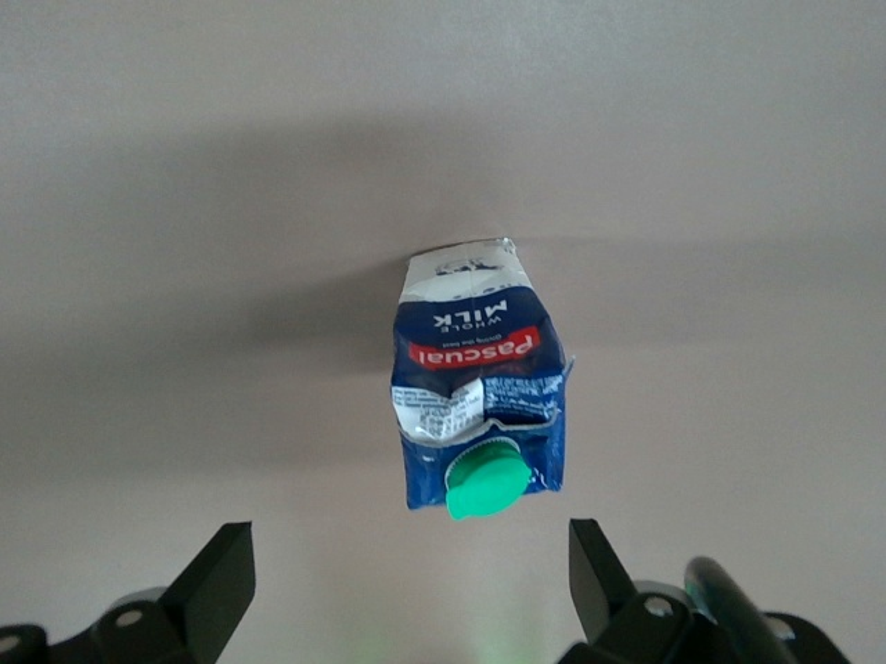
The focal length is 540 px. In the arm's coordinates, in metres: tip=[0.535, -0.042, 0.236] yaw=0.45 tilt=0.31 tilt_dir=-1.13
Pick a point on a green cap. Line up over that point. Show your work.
Green cap: at (487, 477)
Spot straight below the gripper: (416, 456)
Gap right in the picture ~ 0.026 m
Gap up in the picture ~ -0.008 m
Picture right, in the arm's axes = (cos(yaw), sin(yaw)) = (cos(0.45), sin(0.45)) = (0.900, 0.435)
Picture up, in the arm's axes = (-sin(yaw), cos(yaw)) = (-0.435, 0.900)
Move = gap right * picture right + gap up * picture up = 0.026 * (0.900, 0.435) + (-0.008) * (-0.435, 0.900) = (0.027, 0.004) m
Goal = tip + move = (0.535, -0.042) + (0.027, 0.004) = (0.562, -0.038) m
Distance to move = sqrt(0.027**2 + 0.004**2) = 0.027 m
Lined up already (within 0.02 m)? 0.027 >= 0.02, so no
